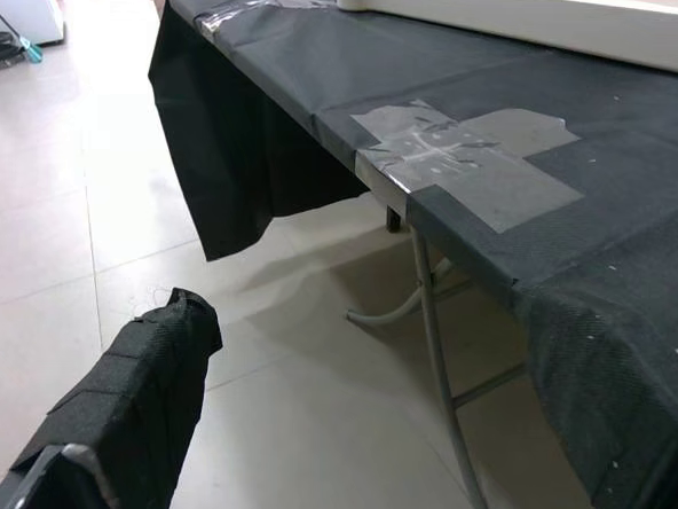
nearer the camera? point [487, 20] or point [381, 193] Point [381, 193].
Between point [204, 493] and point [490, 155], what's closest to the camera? Point [490, 155].
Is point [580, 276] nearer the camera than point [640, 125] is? Yes.
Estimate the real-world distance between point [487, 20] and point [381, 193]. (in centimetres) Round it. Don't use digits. Twenty-eight centimetres.
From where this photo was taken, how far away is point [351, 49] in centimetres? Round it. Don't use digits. Forty-five centimetres.
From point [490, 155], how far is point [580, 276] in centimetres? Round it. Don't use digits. Eleven centimetres.
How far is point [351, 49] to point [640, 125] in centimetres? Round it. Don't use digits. Twenty-six centimetres.
